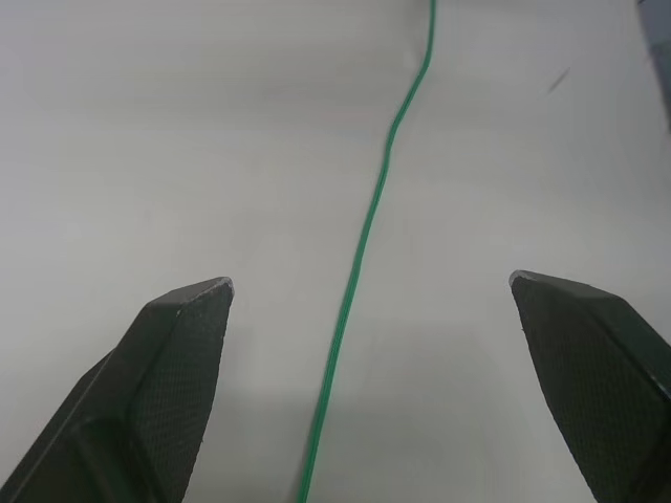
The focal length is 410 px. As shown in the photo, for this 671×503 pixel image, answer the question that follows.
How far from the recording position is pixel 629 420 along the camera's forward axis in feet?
0.202

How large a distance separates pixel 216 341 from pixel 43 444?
0.037m

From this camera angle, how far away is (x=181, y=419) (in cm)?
7.0

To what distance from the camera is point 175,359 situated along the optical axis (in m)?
0.068

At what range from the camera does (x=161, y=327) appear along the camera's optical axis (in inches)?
2.72

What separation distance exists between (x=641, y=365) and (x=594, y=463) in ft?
0.074

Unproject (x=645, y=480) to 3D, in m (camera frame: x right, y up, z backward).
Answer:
(0.046, -0.034, -0.061)

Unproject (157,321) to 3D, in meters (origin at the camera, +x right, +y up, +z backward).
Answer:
(-0.031, -0.012, -0.070)

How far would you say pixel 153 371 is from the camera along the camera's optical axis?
0.062m

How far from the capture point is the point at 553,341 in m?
0.082

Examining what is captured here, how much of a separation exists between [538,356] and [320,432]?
6.8 cm

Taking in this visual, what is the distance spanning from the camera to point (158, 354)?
0.209 feet

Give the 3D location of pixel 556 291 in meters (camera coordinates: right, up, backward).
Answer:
(0.044, -0.008, -0.081)

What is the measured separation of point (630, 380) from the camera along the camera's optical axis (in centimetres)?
6.1

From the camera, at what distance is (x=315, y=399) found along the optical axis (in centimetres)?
12.9
